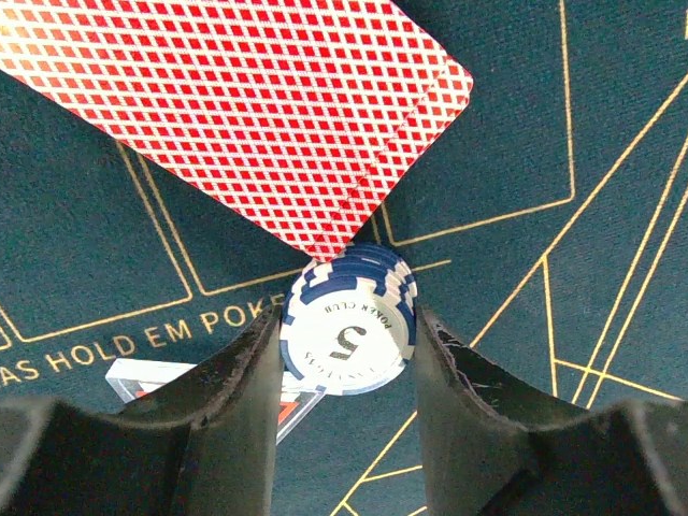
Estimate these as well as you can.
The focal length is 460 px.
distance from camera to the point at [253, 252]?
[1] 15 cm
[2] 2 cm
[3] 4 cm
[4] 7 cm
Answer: 1
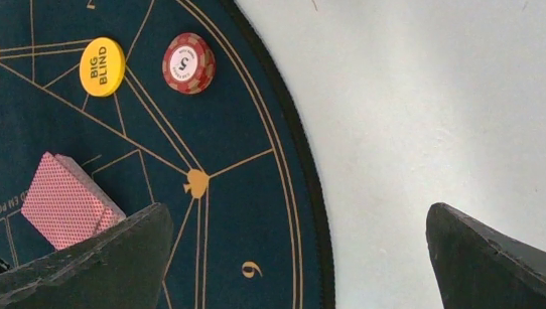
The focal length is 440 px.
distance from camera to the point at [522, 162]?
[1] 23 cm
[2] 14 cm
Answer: 1
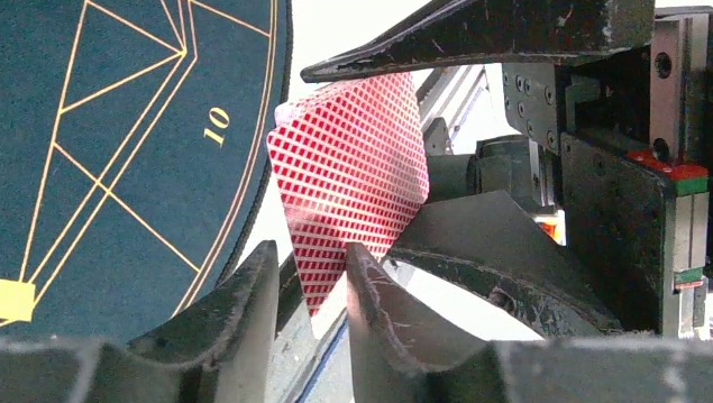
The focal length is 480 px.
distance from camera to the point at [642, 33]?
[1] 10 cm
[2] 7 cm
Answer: 1
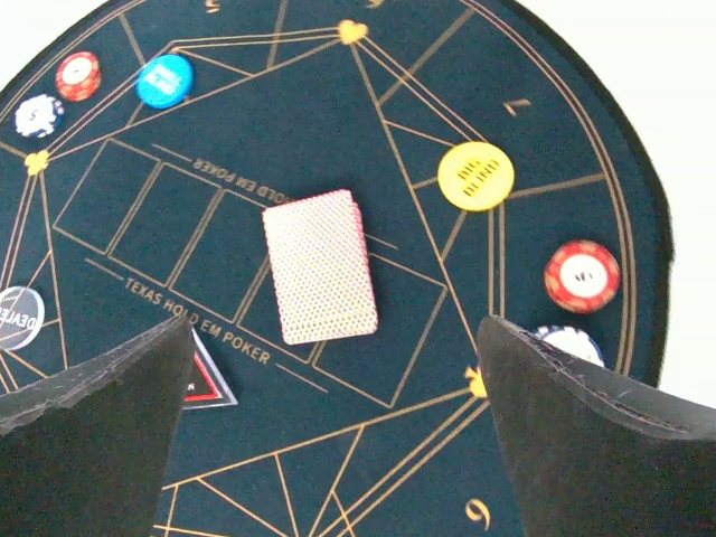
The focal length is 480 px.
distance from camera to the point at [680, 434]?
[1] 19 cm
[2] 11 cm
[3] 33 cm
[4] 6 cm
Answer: 4
